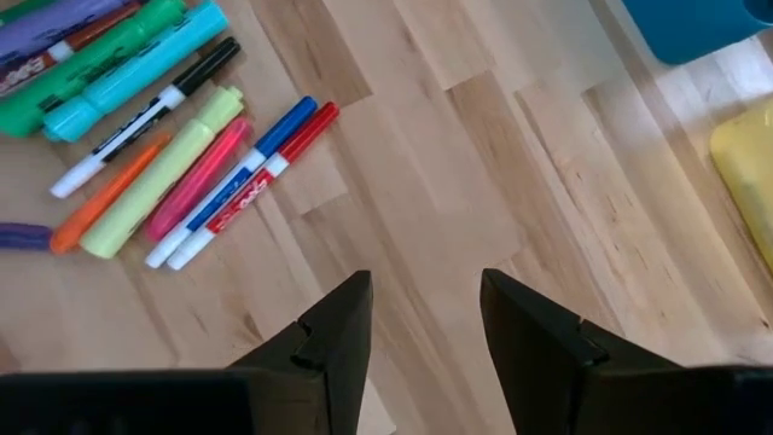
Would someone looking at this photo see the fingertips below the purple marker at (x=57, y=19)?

Yes.

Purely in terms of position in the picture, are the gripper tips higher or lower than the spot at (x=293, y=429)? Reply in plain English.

In the picture, the gripper tips appear higher than the spot at (x=293, y=429).

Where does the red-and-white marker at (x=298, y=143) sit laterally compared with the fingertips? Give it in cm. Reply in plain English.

6.8 centimetres to the left, approximately.

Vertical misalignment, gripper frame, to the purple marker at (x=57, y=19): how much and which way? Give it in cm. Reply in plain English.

I'd say 8.4 centimetres up.

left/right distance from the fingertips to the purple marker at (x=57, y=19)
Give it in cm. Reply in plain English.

20.7 centimetres to the left to line up with the purple marker at (x=57, y=19).

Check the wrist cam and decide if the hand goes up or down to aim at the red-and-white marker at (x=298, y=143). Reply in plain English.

The gripper should go up.

